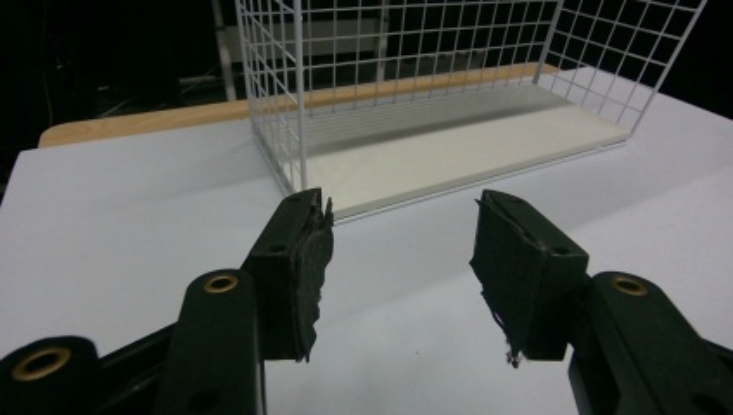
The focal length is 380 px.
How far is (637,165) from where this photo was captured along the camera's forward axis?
0.397m

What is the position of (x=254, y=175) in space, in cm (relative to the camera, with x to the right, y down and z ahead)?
(-10.0, -2.9, 33.7)

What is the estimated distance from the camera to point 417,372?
20.5 centimetres

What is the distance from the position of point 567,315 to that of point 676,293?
0.258m

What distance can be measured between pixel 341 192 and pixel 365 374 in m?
0.146

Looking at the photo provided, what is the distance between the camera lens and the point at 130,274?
244mm

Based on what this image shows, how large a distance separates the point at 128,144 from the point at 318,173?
19.9 cm

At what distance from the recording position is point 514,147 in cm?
38.0

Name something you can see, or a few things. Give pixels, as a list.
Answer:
- wire shelf [448, 156]

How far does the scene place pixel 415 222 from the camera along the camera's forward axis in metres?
0.302

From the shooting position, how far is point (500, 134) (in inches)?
15.79

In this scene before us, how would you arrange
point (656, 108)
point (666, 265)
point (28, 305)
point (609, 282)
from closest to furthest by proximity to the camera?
point (609, 282), point (28, 305), point (666, 265), point (656, 108)

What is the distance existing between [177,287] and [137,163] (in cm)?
16.4

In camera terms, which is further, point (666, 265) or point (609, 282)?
point (666, 265)

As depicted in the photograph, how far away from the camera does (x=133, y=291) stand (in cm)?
23.4

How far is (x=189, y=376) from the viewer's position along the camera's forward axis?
0.050 meters

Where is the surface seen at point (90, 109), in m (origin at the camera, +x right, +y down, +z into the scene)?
(-1.180, -0.419, 1.590)

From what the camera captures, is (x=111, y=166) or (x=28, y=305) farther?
(x=111, y=166)
